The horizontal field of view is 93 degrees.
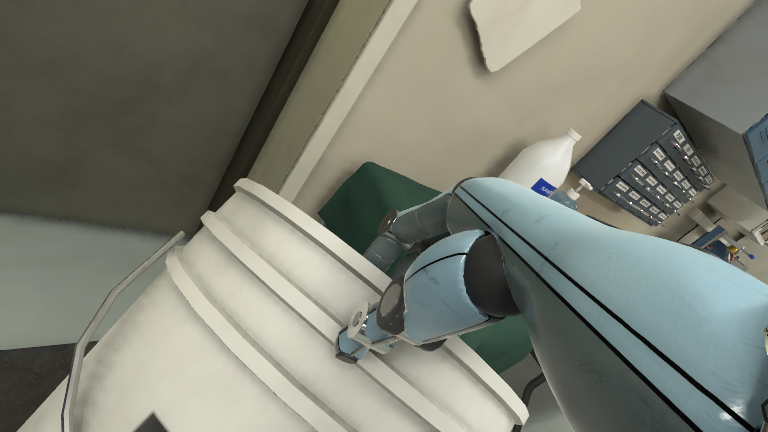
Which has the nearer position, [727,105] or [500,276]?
[500,276]

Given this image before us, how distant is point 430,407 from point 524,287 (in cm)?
13.4

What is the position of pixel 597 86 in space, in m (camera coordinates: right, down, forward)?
(0.661, -0.401, 1.140)

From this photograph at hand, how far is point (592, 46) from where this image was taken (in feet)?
3.333

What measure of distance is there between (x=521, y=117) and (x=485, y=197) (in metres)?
1.092

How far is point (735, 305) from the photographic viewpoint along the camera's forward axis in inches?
2.11

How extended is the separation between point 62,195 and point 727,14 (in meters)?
2.065

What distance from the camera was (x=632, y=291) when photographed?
61 millimetres

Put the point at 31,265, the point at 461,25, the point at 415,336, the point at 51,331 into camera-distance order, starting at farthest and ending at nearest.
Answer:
the point at 31,265
the point at 51,331
the point at 461,25
the point at 415,336

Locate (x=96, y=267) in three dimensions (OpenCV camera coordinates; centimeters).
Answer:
(-83.8, 15.0, 107.3)

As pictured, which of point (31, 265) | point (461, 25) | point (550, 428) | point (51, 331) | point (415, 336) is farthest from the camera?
point (550, 428)

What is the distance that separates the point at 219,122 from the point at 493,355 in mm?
963

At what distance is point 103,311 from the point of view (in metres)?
0.226

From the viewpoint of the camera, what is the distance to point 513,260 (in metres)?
0.093

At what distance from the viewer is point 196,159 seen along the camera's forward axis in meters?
1.138

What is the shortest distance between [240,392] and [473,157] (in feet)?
3.492

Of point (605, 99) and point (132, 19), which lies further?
point (605, 99)

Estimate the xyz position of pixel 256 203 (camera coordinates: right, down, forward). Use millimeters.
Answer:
(-83, -8, 241)

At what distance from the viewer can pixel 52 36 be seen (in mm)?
809

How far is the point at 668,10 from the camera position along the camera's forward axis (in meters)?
1.030

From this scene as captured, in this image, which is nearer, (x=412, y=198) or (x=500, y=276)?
(x=500, y=276)

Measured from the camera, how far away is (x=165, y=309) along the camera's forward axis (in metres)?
0.219

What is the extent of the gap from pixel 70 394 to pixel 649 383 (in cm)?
26.0
